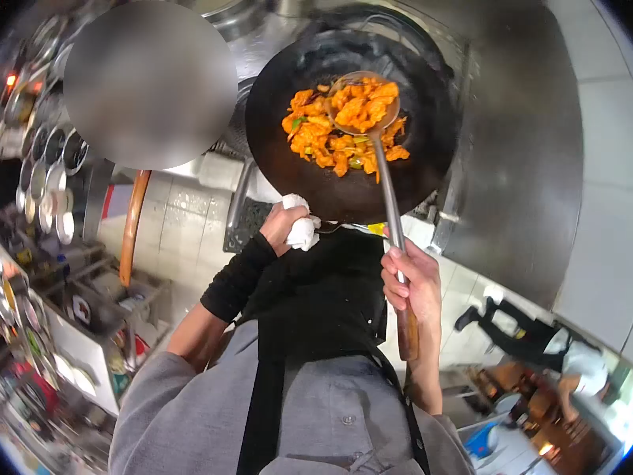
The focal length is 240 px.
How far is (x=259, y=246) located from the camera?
0.417 meters

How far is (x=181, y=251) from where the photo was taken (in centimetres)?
144.6

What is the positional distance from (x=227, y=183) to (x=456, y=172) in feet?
2.365

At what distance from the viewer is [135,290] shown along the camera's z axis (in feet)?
3.952

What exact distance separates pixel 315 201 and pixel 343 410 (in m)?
0.383

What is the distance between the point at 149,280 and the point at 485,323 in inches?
108.74

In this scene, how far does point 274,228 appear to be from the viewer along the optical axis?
0.407 m

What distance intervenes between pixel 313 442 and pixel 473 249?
0.846 metres

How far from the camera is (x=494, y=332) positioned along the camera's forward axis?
1.886 metres

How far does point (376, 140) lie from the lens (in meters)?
0.433

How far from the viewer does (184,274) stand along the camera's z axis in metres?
1.477

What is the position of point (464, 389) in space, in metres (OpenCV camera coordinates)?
(1.309, 1.331, 1.531)

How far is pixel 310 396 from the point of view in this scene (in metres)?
0.209

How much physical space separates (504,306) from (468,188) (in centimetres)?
173.6

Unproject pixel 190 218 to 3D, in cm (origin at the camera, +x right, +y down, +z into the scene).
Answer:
(-80.9, -12.9, 141.7)

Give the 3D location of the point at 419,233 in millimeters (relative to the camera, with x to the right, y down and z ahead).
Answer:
(330, -14, 733)

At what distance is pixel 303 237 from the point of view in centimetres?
40.7
